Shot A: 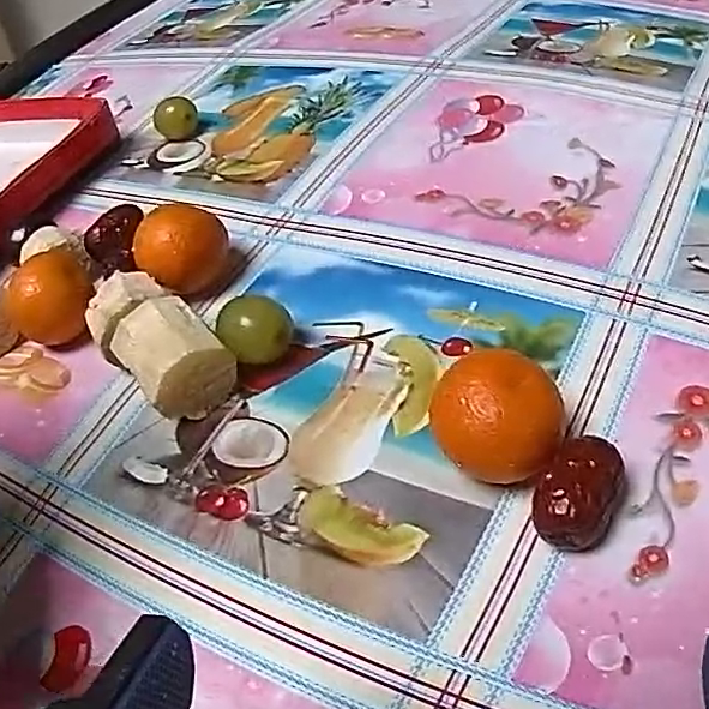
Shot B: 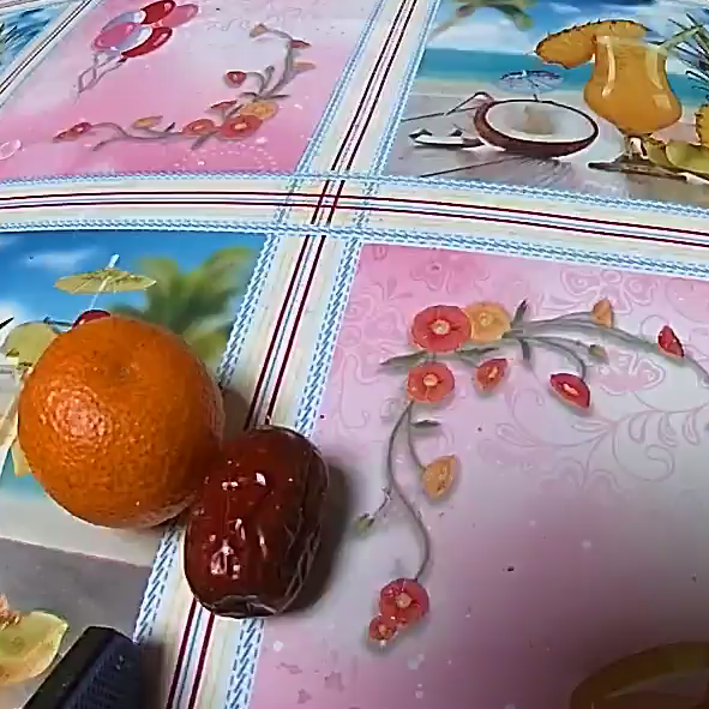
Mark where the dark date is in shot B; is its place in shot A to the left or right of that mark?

Right

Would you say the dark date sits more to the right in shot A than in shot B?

Yes

